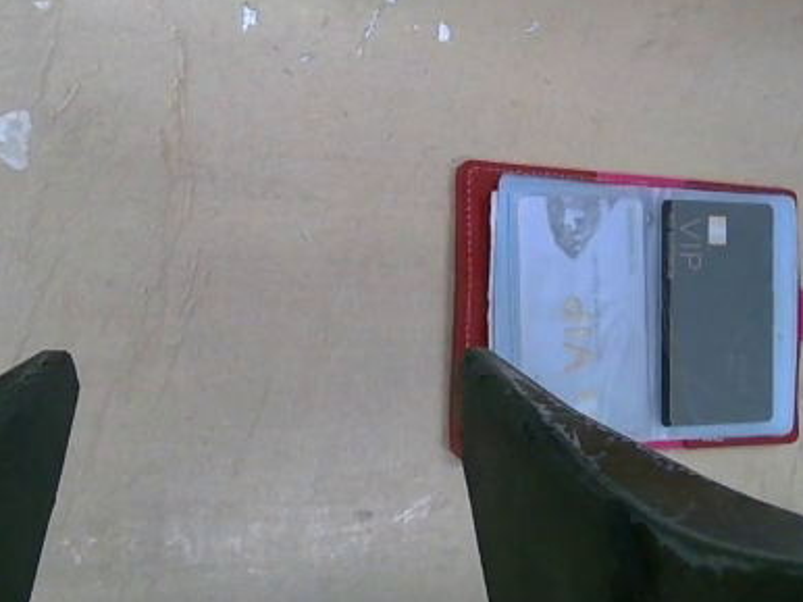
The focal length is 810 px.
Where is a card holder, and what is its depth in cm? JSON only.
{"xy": [645, 296], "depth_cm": 30.0}
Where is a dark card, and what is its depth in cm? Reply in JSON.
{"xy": [716, 240], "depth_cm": 31.0}
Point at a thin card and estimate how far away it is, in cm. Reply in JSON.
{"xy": [581, 244], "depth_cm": 29.1}
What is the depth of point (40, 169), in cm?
24.1
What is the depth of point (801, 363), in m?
0.34
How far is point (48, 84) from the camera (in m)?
0.24
